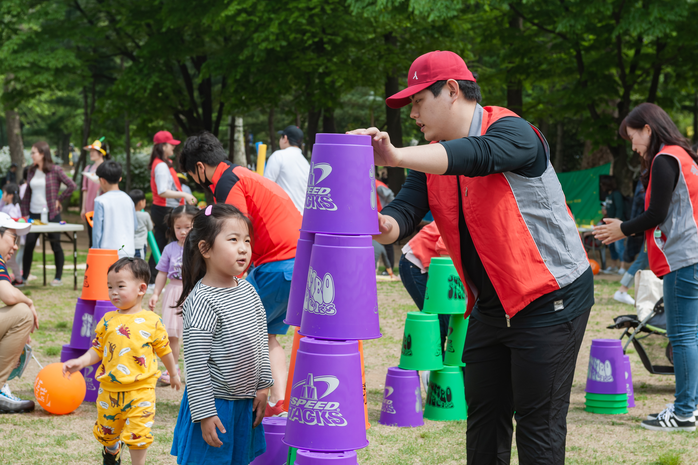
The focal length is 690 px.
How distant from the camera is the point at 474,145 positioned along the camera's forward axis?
2299 mm

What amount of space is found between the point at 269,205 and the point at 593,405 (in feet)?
9.93

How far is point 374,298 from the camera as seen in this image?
9.53 feet

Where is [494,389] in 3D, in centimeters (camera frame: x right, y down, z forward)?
(60, 65, 284)

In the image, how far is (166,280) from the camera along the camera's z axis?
19.5 ft

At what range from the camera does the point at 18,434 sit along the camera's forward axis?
4508mm

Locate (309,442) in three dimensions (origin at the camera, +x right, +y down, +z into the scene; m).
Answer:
(-0.16, 0.85, 2.79)

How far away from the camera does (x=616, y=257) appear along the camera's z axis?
14430 mm

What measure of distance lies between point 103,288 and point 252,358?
114 inches

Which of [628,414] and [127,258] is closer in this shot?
[127,258]

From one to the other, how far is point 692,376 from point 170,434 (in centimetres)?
351

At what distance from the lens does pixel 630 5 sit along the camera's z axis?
44.8 ft

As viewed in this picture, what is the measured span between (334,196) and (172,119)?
2037 centimetres

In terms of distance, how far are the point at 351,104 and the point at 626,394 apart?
89.6ft

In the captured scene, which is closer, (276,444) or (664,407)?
(276,444)

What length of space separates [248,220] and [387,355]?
13.8 feet

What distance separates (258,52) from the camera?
634 inches

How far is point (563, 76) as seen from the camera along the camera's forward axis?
16484 mm

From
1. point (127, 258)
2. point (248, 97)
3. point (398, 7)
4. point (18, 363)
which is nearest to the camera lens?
point (127, 258)

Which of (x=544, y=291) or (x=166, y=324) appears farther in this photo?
(x=166, y=324)

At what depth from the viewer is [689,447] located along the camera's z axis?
4406 millimetres

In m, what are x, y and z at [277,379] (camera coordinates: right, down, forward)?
(-0.48, 0.98, 4.55)

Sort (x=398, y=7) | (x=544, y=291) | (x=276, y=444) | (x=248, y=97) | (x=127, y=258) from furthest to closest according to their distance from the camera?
(x=248, y=97) → (x=398, y=7) → (x=127, y=258) → (x=276, y=444) → (x=544, y=291)
